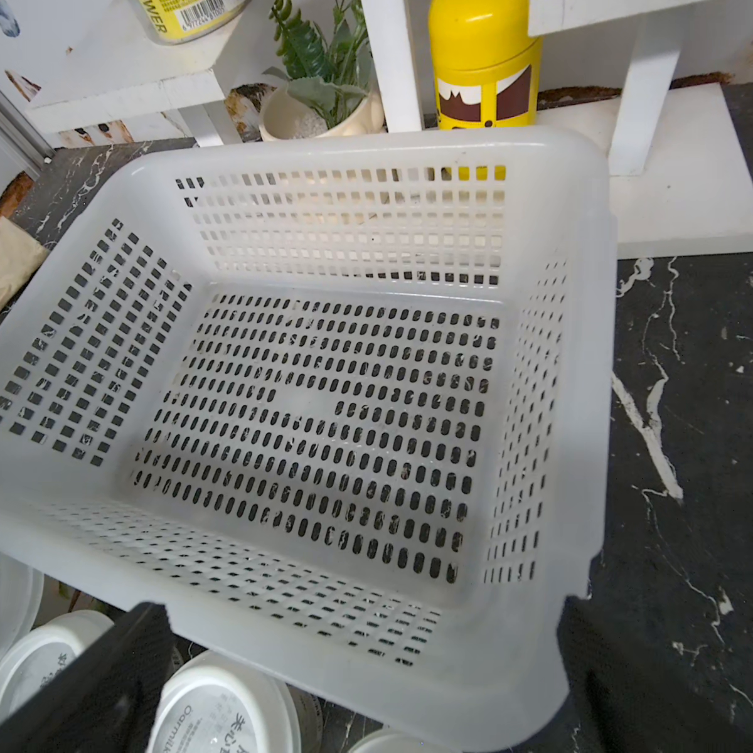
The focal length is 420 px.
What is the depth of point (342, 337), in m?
0.33
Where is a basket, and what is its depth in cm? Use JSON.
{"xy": [588, 391], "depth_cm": 16.1}
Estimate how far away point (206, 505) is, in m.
0.30
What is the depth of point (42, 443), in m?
0.29
